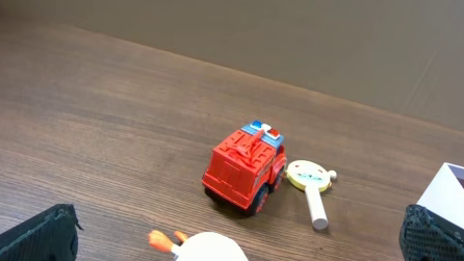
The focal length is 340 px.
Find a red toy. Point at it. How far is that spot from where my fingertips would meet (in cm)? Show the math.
Where the fingertips would meet: pixel (238, 221), depth ≈ 9.5 cm
Red toy: pixel (248, 161), depth ≈ 29.8 cm
Forward = object depth − fingertip depth = 29.8 − 9.5 = 20.3 cm
Right of the fingertips ≈ 0.7 cm
Down from the fingertips ≈ 1.9 cm
Distance = √(forward² + right² + down²) = √(20.3² + 0.7² + 1.9²) = 20.4 cm
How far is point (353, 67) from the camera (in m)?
0.60
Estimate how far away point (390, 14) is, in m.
0.55
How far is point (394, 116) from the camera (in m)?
0.61
